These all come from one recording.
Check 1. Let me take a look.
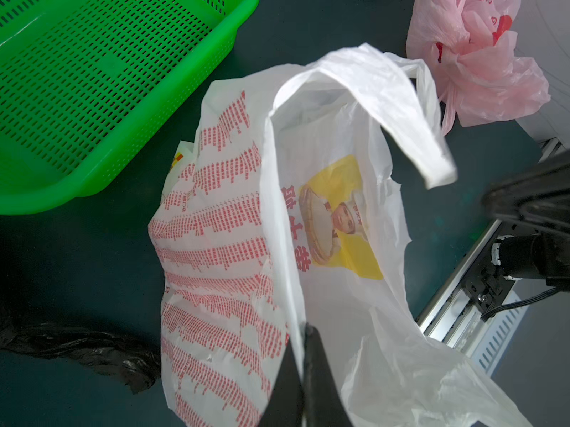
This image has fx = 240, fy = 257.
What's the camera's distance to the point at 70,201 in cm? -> 30.1
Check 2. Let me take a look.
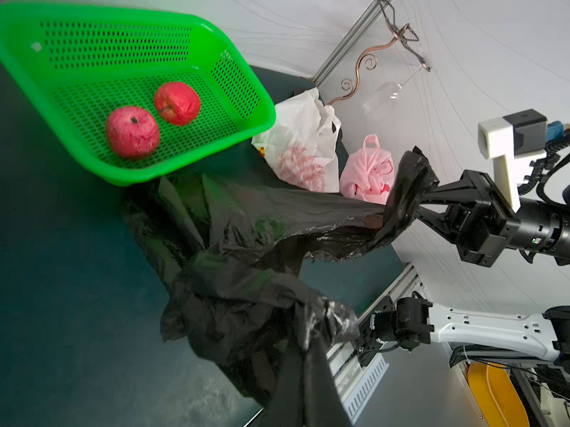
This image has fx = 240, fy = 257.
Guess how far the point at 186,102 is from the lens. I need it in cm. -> 43.8
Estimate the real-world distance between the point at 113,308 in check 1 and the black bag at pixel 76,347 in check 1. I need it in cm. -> 4.4
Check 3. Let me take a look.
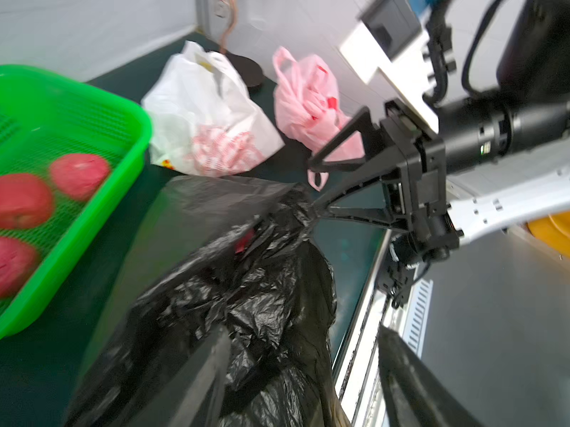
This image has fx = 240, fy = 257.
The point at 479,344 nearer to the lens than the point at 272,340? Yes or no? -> no
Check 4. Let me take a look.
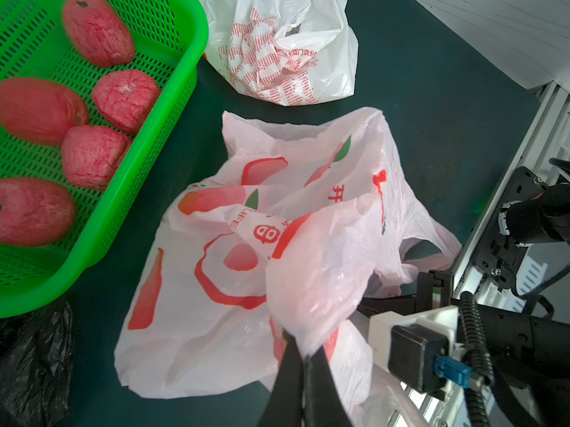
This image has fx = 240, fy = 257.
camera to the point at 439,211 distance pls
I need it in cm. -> 36.9
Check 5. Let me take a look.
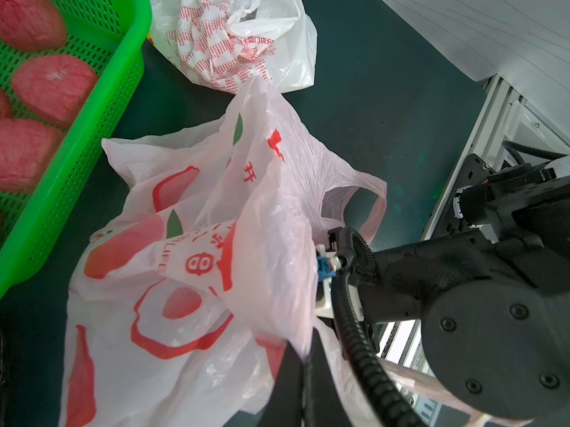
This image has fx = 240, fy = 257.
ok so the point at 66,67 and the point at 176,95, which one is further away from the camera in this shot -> point at 176,95
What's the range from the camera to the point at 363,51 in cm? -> 42.1
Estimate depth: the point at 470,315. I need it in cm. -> 11.0
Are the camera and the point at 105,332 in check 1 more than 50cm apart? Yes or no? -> no
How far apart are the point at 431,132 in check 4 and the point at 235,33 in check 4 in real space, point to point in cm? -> 33.9
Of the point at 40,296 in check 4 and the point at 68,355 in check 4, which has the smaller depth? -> point at 40,296 in check 4
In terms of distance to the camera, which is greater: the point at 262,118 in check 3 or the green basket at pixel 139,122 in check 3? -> point at 262,118 in check 3
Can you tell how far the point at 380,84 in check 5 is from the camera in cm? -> 41.7
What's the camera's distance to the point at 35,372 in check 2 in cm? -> 29.1
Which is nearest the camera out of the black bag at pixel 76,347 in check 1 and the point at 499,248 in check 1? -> black bag at pixel 76,347 in check 1
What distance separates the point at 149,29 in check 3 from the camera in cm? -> 61.2
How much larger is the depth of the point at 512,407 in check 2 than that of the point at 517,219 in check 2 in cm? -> 52.1
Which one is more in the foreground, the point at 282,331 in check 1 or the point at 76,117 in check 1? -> point at 282,331 in check 1
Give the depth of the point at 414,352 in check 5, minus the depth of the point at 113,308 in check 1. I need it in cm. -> 6.0
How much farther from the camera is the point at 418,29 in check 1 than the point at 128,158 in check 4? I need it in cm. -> 7.3
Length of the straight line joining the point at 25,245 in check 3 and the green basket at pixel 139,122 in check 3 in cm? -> 21.7
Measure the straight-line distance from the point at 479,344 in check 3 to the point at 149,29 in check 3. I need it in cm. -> 99.8
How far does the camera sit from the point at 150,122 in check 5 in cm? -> 33.8
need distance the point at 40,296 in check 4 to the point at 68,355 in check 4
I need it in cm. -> 9.9
